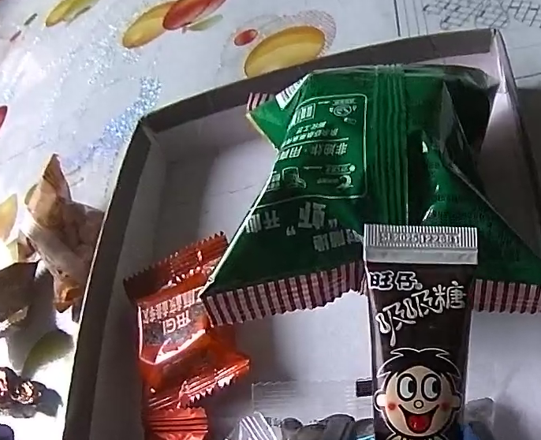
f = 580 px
Prompt: I'd like the distance from the camera to the white box near (115, 259).
Options: 234.6 centimeters | 56.6 centimeters | 115.2 centimeters | 27.8 centimeters
Response: 27.8 centimeters

Prompt: does pixel (509, 437) exceed 40 centimeters in distance from the camera
Options: Yes | No
Response: No

Prompt: Taking depth into account, what's the distance between the green snack bag near (375, 173) and the white box near (115, 259)?
Options: 79.4 centimeters | 15.0 centimeters | 26.2 centimeters | 45.6 centimeters
Response: 15.0 centimeters

